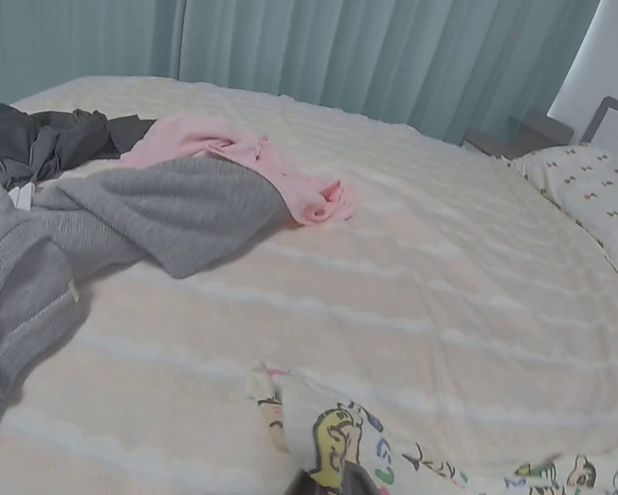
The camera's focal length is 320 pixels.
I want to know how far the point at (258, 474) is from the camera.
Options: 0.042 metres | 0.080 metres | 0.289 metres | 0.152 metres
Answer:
0.152 metres
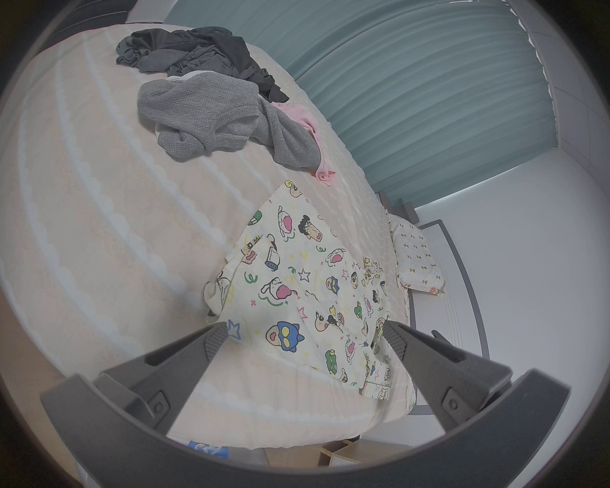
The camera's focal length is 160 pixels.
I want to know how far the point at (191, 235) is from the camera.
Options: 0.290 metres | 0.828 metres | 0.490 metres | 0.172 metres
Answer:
0.172 metres
